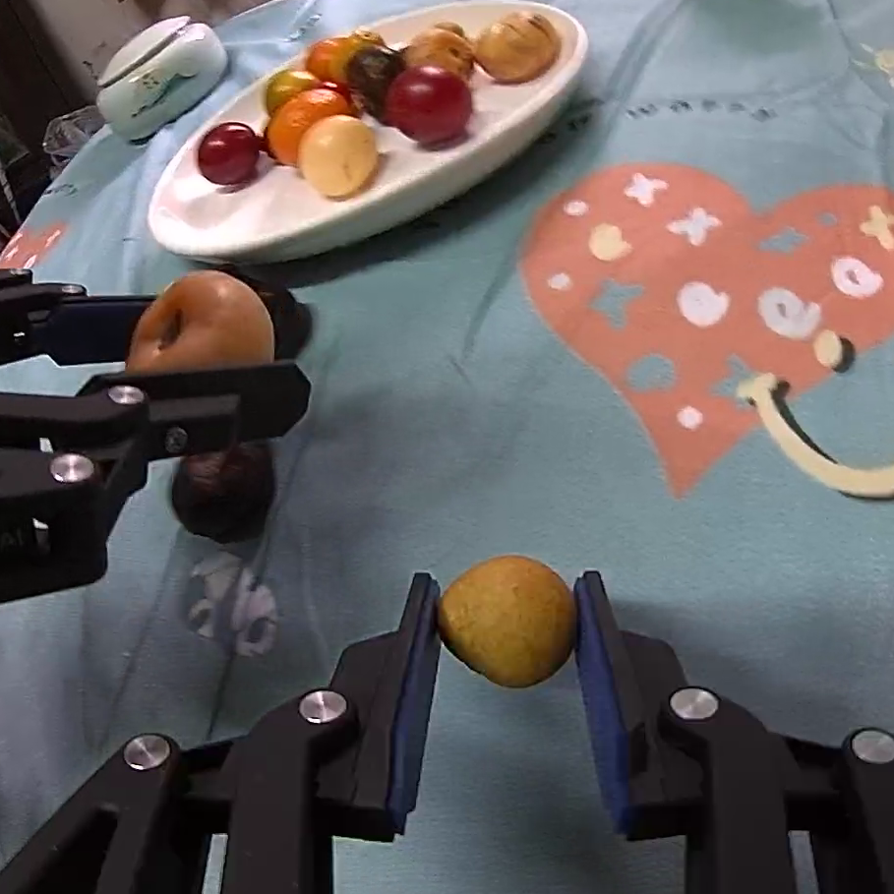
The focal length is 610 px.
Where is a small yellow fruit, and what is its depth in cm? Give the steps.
Position in the image: (507, 621)
Edge pixels: (463, 572), (560, 669)
Span in pixels = √((560 - 463)² + (669 - 572)²) = 137 px
Actual span ≈ 2.5 cm
Depth = focal length · actual span / span in pixels = 610 · 2.5 / 137 = 11.1 cm
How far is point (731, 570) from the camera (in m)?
0.148
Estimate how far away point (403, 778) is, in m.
0.070
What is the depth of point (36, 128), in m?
1.075
